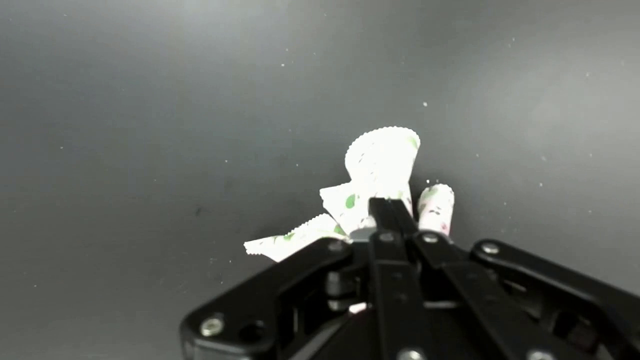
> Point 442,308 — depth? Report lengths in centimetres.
9.7 cm
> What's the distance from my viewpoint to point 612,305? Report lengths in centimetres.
9.5 cm
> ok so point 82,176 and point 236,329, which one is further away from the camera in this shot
point 82,176
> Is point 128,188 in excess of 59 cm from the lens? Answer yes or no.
no
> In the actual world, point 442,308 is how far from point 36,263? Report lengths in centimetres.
43.5 cm
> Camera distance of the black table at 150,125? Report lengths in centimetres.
34.3 cm
